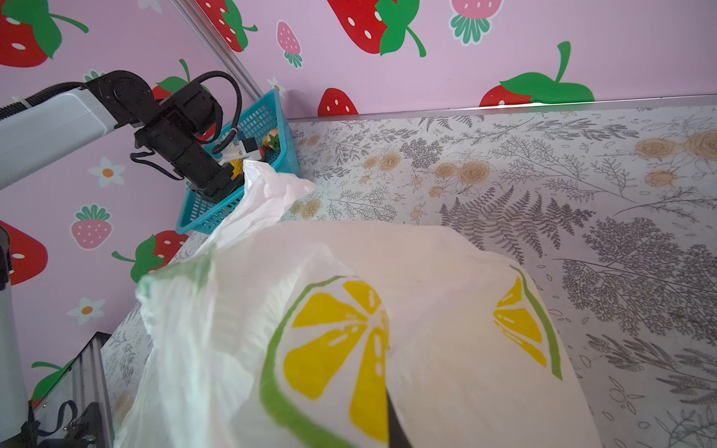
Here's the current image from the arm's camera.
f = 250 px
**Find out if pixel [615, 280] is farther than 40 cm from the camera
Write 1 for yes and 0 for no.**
0

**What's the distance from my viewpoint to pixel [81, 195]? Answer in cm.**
approximately 56.2 cm

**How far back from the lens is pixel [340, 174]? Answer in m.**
approximately 0.504 m

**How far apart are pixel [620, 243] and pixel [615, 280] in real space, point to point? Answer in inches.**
approximately 1.5 in

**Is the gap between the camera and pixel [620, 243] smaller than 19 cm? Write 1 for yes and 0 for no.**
0

